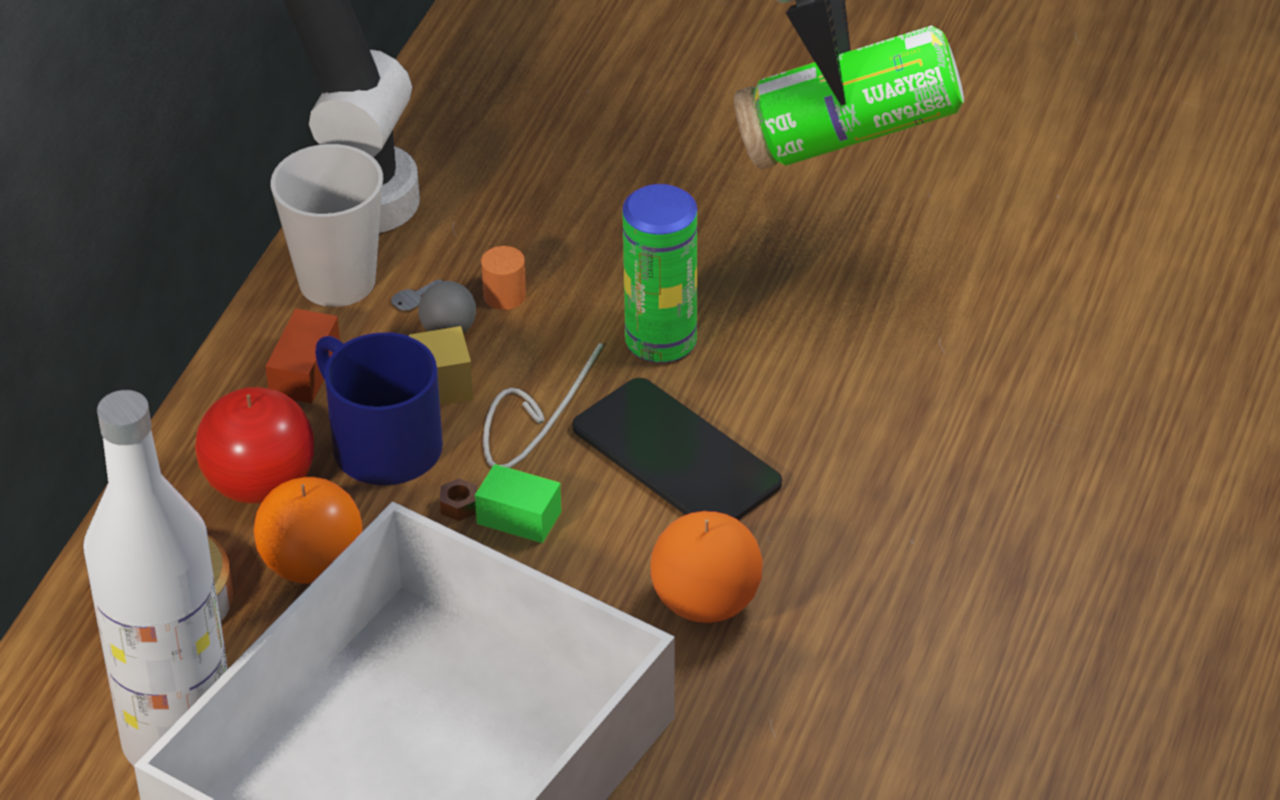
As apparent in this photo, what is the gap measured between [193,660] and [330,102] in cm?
53.8

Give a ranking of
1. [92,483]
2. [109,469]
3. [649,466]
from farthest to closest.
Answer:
[92,483]
[649,466]
[109,469]

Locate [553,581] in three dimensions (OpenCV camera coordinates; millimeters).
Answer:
(-57, 119, 2131)

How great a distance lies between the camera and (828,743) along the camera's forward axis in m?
2.133

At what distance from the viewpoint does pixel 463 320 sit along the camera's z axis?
7.851ft

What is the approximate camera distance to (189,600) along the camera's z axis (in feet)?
6.612

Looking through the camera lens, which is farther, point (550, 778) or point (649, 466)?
point (649, 466)

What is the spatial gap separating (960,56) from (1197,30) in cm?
19.9

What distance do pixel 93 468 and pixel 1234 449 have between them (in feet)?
3.872

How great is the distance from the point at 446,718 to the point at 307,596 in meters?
0.124

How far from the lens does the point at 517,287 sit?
7.969ft

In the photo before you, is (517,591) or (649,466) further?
(649,466)

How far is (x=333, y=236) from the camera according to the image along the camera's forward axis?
238.3 cm

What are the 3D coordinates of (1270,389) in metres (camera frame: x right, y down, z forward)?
(0.459, -0.008, 2.368)

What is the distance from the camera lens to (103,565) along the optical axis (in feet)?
6.536

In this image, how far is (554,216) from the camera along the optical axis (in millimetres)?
2515

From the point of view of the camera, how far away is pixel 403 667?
2181mm
